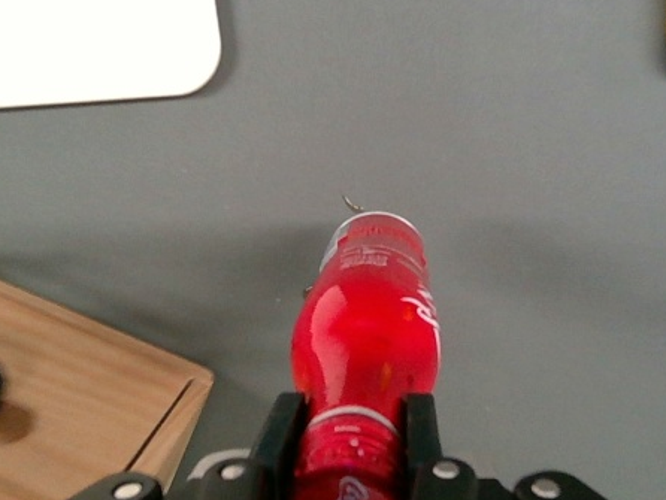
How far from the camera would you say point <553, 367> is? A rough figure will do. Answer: around 44cm
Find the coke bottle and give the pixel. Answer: <363, 335>
